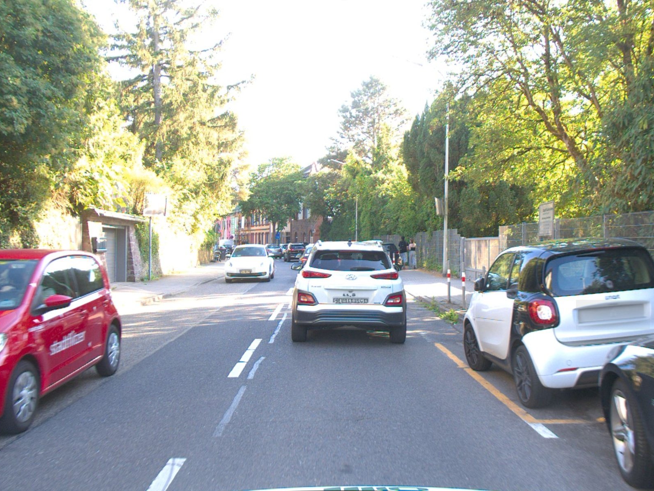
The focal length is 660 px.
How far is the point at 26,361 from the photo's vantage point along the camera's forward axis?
18.4 ft

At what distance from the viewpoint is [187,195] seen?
114ft

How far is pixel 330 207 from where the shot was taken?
245 ft

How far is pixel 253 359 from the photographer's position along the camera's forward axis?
8.95 metres

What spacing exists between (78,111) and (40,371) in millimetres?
9541

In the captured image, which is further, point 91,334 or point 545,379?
point 91,334

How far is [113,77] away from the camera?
589 inches

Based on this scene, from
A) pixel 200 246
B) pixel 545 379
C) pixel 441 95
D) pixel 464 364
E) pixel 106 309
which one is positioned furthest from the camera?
pixel 200 246

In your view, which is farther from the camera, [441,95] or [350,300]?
[441,95]

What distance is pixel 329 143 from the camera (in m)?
65.3

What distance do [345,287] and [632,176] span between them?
5.93 meters

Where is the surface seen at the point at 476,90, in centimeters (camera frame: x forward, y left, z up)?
(1833, -418, 412)

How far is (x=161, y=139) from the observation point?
1352 inches

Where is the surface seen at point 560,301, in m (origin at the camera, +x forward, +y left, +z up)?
(6.25, -2.23, -0.51)

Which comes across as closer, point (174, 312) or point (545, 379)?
point (545, 379)

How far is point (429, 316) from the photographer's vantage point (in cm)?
1457

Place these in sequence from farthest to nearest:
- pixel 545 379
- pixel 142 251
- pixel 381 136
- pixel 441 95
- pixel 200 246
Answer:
pixel 381 136, pixel 200 246, pixel 142 251, pixel 441 95, pixel 545 379

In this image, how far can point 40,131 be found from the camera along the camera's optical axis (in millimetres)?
12840

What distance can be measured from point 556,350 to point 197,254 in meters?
38.8

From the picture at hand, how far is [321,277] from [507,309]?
3314 mm

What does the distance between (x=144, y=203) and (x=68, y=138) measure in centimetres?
1383

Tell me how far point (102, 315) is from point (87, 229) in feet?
44.5

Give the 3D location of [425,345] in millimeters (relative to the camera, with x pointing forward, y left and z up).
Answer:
(10344, -1545, -1500)
